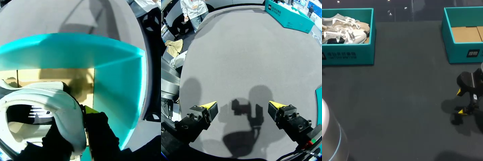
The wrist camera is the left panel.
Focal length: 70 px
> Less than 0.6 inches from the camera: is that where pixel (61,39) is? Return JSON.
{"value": false}
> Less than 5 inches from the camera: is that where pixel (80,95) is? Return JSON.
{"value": false}
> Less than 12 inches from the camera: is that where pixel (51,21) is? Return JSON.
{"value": true}
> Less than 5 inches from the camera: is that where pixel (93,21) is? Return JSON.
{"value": false}
